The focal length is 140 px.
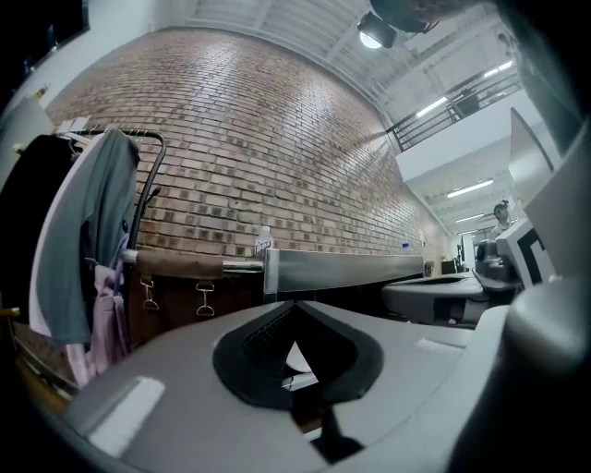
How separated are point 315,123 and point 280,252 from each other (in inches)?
58.25

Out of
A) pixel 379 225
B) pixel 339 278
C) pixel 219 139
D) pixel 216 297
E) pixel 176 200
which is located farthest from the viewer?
pixel 379 225

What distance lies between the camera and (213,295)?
212 mm

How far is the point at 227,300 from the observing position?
22.5cm

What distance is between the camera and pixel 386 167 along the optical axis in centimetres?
181.1

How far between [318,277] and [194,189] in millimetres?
704

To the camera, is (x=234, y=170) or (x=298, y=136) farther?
(x=298, y=136)

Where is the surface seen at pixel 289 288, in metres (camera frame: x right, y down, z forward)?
(-0.011, 0.099, 0.245)

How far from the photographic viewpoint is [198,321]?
0.192 metres

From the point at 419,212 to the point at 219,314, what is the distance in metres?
3.565

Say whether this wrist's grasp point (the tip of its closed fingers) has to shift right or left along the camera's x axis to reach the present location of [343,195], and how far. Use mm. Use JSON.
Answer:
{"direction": "right", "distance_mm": 396}

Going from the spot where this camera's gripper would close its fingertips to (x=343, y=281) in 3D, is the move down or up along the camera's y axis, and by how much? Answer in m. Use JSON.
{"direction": "down", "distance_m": 0.053}

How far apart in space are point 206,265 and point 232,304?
0.088 meters

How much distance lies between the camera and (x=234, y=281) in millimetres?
239

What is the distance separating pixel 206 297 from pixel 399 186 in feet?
8.928

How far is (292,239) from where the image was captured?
2.618ft

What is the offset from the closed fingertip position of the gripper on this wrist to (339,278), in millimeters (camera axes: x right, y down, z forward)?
(89, 45, 185)

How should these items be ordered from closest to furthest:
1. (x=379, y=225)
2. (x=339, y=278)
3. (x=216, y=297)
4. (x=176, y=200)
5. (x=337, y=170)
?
(x=216, y=297) → (x=339, y=278) → (x=176, y=200) → (x=337, y=170) → (x=379, y=225)

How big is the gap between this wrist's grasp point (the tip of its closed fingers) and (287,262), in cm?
14.5

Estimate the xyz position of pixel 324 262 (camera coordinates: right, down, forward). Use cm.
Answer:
(6.0, 6.0, 28.5)

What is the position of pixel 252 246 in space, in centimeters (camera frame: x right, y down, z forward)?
(-21.7, 5.9, 68.2)

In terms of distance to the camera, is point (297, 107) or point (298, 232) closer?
point (298, 232)

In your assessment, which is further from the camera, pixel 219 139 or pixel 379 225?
pixel 379 225

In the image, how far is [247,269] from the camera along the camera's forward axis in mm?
233

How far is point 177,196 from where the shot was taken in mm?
542

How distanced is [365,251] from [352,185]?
24.36 inches

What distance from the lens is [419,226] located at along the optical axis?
216.9cm
